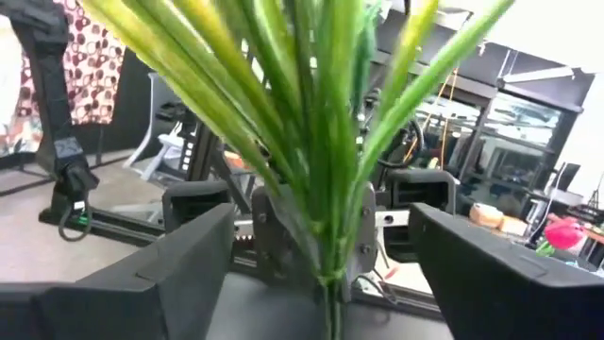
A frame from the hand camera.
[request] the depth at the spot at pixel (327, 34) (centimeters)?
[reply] 8.4
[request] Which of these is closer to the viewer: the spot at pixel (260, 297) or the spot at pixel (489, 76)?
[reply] spot at pixel (260, 297)
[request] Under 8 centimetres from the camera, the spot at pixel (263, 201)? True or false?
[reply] false
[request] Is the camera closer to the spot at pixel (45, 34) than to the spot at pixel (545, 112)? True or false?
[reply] true
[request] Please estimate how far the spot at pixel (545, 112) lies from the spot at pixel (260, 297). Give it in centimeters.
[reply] 556.4
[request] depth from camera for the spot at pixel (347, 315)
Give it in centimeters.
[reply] 60.1
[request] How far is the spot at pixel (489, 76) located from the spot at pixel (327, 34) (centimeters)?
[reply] 558.3
